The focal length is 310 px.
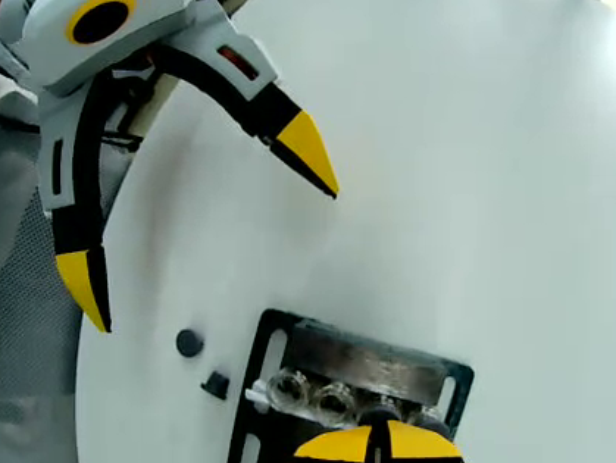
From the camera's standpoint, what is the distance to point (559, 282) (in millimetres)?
165

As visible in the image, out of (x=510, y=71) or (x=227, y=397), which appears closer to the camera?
(x=227, y=397)

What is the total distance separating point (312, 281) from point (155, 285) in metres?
0.122

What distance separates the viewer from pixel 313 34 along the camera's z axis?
0.262 metres

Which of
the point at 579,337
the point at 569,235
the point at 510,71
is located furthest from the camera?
the point at 510,71

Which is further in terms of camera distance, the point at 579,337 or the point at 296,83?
the point at 296,83

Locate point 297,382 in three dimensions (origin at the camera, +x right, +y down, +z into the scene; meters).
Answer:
(-0.007, 0.070, 0.135)

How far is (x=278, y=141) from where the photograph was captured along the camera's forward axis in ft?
0.507

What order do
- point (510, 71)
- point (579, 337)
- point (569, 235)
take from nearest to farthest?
point (579, 337) < point (569, 235) < point (510, 71)

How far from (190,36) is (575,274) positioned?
282 mm

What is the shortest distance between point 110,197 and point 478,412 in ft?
1.138

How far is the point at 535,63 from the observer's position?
222 millimetres

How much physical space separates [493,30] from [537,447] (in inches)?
15.48

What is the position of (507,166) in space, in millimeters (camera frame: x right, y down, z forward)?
(145, -54, 195)

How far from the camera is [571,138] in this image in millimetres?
194

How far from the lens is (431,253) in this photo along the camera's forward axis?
18.8 cm

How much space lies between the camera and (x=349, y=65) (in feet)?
0.796

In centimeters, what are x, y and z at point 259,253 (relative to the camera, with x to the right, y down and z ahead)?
(-3.2, 1.4, 20.7)

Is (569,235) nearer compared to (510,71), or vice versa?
(569,235)

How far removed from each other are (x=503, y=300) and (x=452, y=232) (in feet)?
0.188

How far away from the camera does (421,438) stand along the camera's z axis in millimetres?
76

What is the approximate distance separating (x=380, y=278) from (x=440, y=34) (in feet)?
0.810

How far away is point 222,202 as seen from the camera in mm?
223
